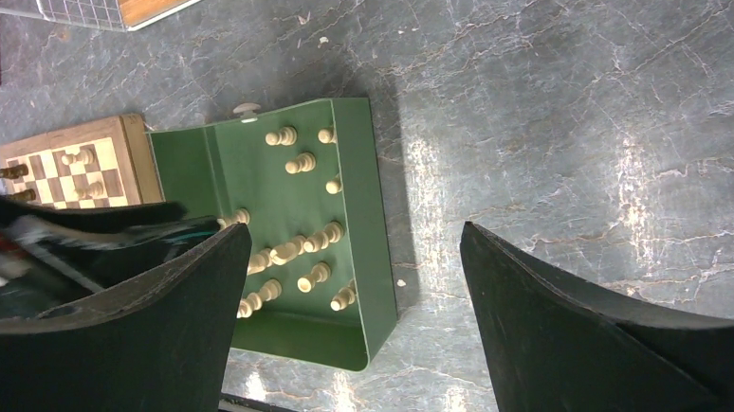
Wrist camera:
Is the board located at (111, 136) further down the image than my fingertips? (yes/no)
No.
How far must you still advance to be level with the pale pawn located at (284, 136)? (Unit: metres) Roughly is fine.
Around 0.17 m forward.
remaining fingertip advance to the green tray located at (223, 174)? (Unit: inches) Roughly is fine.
I'd say 7 in.
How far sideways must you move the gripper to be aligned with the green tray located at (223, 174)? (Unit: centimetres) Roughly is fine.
13 cm left, roughly.
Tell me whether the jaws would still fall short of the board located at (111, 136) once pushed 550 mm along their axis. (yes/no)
no
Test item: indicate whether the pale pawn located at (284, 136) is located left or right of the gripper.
The pale pawn located at (284, 136)? left.
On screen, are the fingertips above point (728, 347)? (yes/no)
Yes.
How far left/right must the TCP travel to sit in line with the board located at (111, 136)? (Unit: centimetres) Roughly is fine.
About 26 cm left.
